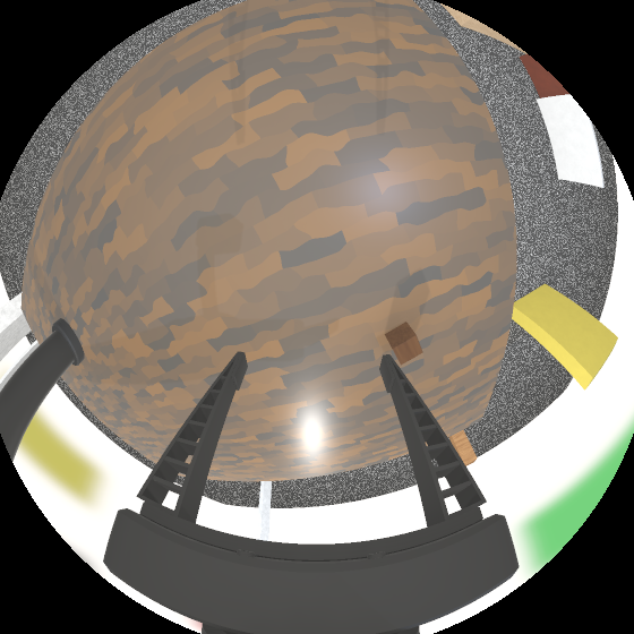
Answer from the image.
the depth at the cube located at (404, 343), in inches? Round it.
I'd estimate 7 in.
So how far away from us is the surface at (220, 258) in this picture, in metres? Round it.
Approximately 0.15 m.
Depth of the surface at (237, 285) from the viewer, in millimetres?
I'd say 163 mm.
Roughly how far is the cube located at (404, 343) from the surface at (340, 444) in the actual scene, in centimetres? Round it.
Somewhere around 23 cm.
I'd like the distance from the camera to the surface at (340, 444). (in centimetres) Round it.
Approximately 30 cm.
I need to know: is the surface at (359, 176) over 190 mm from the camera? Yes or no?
no
